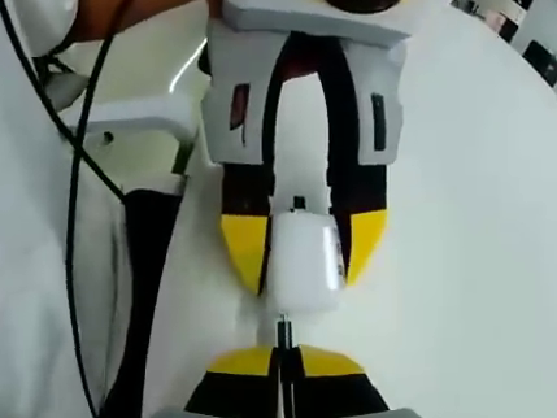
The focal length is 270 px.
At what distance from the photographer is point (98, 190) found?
0.861ft

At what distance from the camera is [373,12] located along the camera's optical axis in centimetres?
8.1

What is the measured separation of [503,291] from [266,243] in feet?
0.641

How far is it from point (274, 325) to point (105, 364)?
20.6cm

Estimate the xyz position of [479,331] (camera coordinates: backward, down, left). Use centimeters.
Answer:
(-14.2, 8.5, -14.4)

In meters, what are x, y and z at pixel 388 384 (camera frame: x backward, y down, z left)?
(-0.124, 0.100, -0.063)

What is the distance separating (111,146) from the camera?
1168 millimetres

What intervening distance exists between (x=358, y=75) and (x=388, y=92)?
17 mm

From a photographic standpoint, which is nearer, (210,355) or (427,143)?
(210,355)

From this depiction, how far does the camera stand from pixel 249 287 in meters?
0.140

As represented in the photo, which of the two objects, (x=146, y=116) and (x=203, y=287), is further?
(x=146, y=116)

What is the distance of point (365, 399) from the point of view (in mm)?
65

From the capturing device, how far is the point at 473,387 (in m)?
0.120

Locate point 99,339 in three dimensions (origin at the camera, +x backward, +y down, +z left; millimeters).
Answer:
(-201, 122, 175)

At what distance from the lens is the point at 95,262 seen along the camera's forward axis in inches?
8.74

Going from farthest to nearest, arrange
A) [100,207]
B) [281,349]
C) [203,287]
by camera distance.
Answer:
1. [100,207]
2. [203,287]
3. [281,349]

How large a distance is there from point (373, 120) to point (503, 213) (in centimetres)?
19.8

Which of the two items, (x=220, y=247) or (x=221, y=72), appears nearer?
(x=221, y=72)

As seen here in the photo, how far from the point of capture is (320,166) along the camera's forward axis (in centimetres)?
20.2

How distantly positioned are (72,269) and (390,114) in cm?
24.5

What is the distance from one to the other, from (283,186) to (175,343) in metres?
0.122

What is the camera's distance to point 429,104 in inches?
10.93

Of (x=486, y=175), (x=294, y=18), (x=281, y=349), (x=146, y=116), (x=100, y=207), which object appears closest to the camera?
(x=294, y=18)
